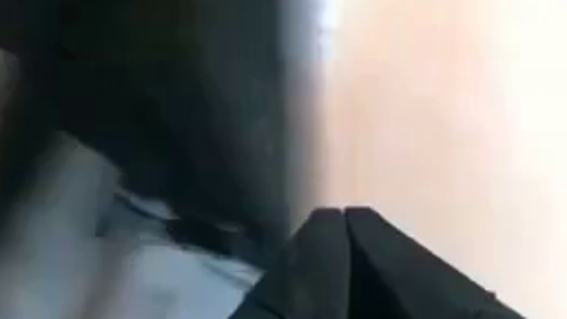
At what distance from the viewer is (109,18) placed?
11.5 centimetres

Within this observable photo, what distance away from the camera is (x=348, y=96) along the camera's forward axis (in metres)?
0.18

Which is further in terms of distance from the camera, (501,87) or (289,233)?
(501,87)

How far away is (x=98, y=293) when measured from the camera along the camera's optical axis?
0.497 feet

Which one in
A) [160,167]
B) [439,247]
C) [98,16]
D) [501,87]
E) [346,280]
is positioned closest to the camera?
[346,280]

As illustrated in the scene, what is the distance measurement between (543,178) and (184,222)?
8.3cm

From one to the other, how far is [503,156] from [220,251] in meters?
0.07

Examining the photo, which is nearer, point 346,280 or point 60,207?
point 346,280

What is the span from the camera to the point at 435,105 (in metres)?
0.18

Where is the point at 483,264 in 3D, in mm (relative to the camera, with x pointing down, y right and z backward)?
(22, 43, -156)

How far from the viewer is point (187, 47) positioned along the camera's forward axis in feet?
0.38

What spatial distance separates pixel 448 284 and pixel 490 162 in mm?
95

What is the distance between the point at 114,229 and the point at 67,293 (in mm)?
17

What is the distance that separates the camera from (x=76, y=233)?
15.8 cm

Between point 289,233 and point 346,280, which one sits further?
point 289,233

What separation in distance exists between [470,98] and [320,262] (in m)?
0.11

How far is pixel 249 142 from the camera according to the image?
0.13 meters

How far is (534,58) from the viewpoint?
186mm

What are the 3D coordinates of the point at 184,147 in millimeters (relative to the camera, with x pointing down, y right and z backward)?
(-2, -18, -131)

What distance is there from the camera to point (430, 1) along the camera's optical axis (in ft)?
0.64

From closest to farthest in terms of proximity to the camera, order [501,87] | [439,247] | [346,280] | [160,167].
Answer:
[346,280], [160,167], [439,247], [501,87]

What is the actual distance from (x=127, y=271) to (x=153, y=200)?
0.02 m

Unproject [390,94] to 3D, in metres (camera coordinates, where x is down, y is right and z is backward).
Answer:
(-0.016, 0.027, -0.178)
